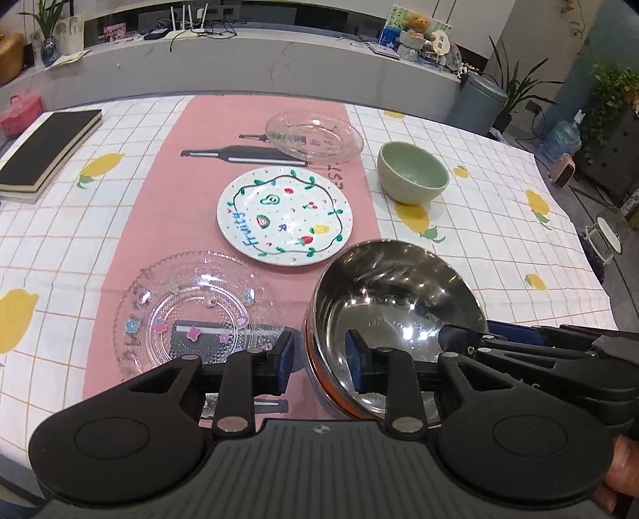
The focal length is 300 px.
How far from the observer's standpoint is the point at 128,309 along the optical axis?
23.1 centimetres

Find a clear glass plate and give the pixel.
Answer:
[188,311]

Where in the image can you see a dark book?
(44, 148)

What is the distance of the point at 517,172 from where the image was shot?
22.14 inches

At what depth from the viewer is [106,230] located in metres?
0.275

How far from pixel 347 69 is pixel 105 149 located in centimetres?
133.7

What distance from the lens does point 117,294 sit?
0.789 ft

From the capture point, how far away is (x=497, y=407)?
0.059 m

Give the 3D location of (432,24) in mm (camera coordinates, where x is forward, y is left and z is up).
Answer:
(1200, -646, 1397)

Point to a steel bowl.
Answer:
(399,296)

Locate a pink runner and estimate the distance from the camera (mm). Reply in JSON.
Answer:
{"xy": [160, 224], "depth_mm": 295}

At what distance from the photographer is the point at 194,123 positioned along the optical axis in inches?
16.23

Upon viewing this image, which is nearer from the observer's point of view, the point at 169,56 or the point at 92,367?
the point at 92,367

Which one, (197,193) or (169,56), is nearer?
(197,193)

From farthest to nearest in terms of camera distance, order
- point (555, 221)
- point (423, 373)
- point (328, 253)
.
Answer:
point (555, 221) → point (328, 253) → point (423, 373)

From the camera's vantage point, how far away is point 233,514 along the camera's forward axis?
0.112ft

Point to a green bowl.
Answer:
[413,176]

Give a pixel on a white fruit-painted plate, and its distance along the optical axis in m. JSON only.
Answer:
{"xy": [286, 216], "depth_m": 0.328}

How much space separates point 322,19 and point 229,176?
1599mm

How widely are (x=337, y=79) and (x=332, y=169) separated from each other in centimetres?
125.4

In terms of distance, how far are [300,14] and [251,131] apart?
1.459 metres

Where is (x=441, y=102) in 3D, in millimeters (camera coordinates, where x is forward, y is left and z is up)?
(1444, -703, 955)

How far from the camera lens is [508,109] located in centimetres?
145.9
